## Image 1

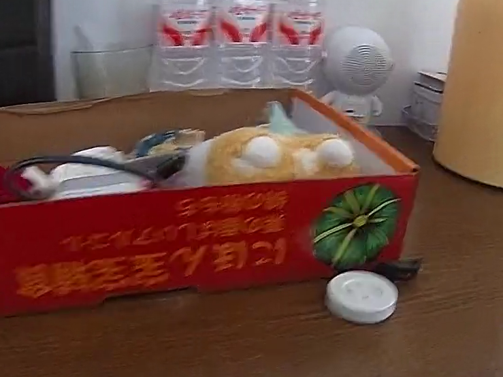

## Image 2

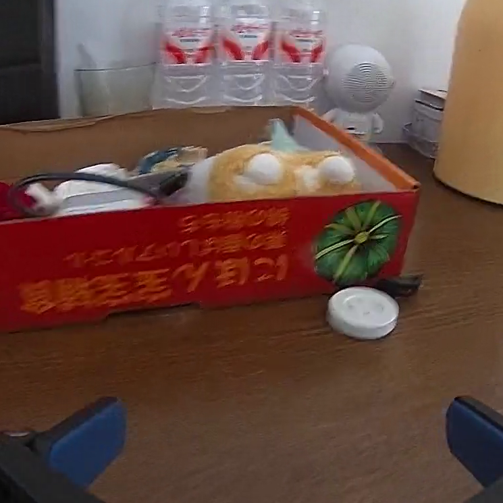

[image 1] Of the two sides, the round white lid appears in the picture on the right.
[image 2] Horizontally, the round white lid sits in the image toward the right.
